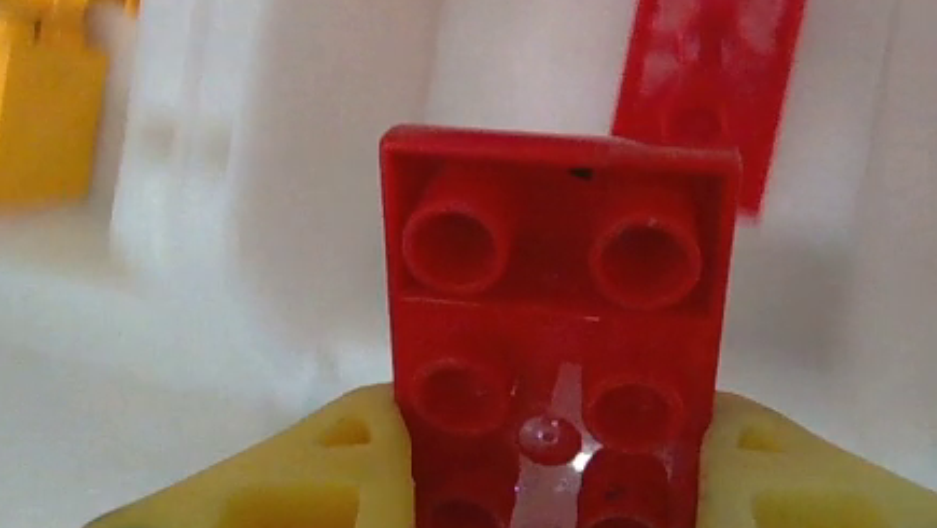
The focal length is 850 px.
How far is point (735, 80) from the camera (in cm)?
15.9
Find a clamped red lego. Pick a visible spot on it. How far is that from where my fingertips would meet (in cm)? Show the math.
Where the fingertips would meet: at (557, 445), depth ≈ 9.4 cm
Clamped red lego: at (556, 266), depth ≈ 8.5 cm
Ahead = object depth - fingertip depth = 8.5 - 9.4 = -0.9 cm
Right of the fingertips ≈ 0.0 cm
Down from the fingertips ≈ -2.1 cm
Straight-line distance = sqrt(ahead^2 + right^2 + down^2) = sqrt((-0.9)^2 + 0.0^2 + (-2.1)^2) = 2.3 cm
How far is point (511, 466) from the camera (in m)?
0.090
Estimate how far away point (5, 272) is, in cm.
16.9
